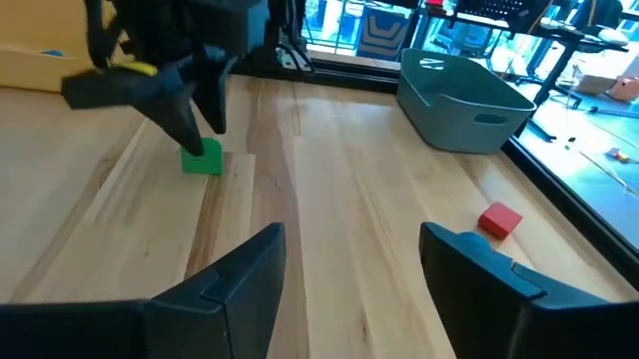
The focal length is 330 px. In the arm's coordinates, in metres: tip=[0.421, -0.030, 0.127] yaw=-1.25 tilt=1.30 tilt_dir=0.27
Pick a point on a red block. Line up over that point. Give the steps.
Red block: pixel (500, 218)
Going straight down, the gripper lands: below the picture
Offset right in the picture ≈ 0.186 m
Offset up in the picture ≈ 0.161 m
Picture right, in the arm's axes = (cos(yaw), sin(yaw)) = (cos(-1.25), sin(-1.25)) = (0.315, -0.949)
Picture up, in the arm's axes = (-sin(yaw), cos(yaw)) = (0.949, 0.315)
Move = offset right × picture right + offset up × picture up = 0.186 × (0.315, -0.949) + 0.161 × (0.949, 0.315) = (0.211, -0.126) m
Target = tip + move = (0.421, -0.030) + (0.211, -0.126) = (0.632, -0.156) m
Distance to move = √(0.211² + (-0.126)²) = 0.246 m
Already lined up (within 0.02 m)? 0.246 ≥ 0.02, so no
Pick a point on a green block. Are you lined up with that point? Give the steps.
Green block: pixel (205, 165)
Going straight down, the gripper lands: below the picture
Offset right in the picture ≈ -0.111 m
Offset up in the picture ≈ 0.187 m
Picture right, in the arm's axes = (cos(yaw), sin(yaw)) = (cos(-1.25), sin(-1.25)) = (0.315, -0.949)
Picture up, in the arm's axes = (-sin(yaw), cos(yaw)) = (0.949, 0.315)
Move = offset right × picture right + offset up × picture up = -0.111 × (0.315, -0.949) + 0.187 × (0.949, 0.315) = (0.142, 0.164) m
Target = tip + move = (0.421, -0.030) + (0.142, 0.164) = (0.563, 0.134) m
Distance to move = √(0.142² + 0.164²) = 0.217 m
Lined up (within 0.02 m)? 0.217 ≥ 0.02, so no
